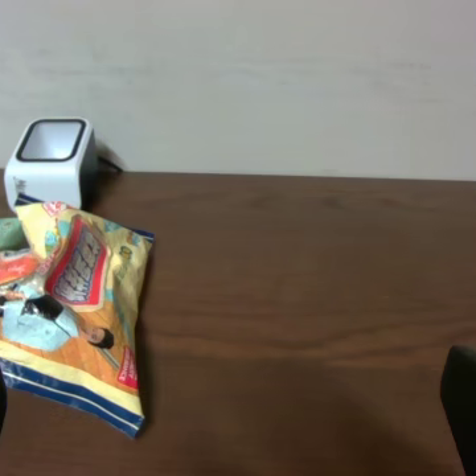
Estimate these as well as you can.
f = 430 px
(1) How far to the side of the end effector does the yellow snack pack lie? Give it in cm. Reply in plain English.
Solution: Relative to the jaws, the side-to-side position of the yellow snack pack is 9.6 centimetres left.
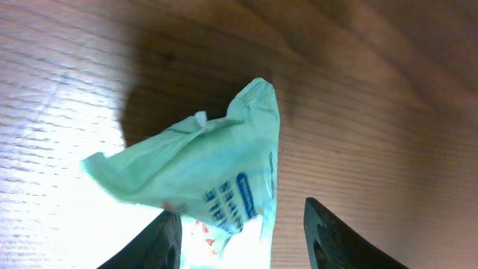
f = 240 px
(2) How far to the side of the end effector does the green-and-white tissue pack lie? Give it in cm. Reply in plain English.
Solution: Relative to the jaws, the side-to-side position of the green-and-white tissue pack is 1.4 centimetres left.
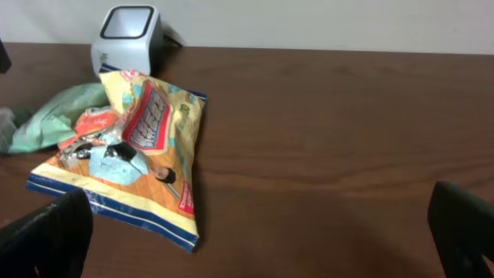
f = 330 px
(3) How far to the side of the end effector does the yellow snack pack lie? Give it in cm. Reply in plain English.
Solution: Relative to the jaws, the side-to-side position of the yellow snack pack is 9.7 centimetres left.
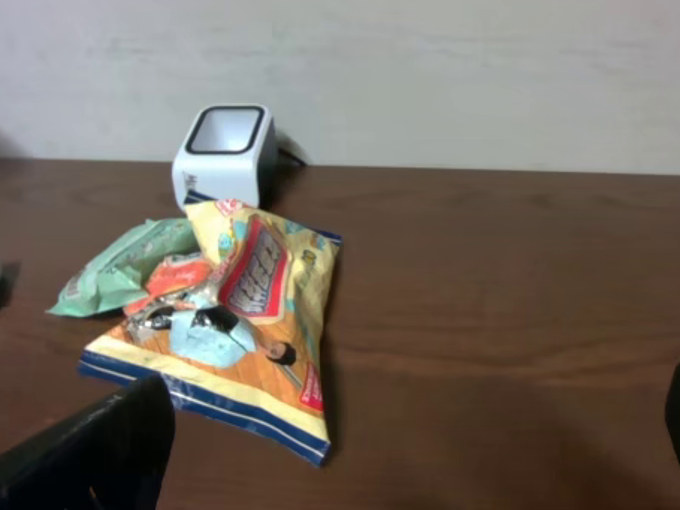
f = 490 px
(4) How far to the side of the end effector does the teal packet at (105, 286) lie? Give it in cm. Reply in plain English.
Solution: Relative to the jaws, the side-to-side position of the teal packet at (105, 286) is 22.2 centimetres left.
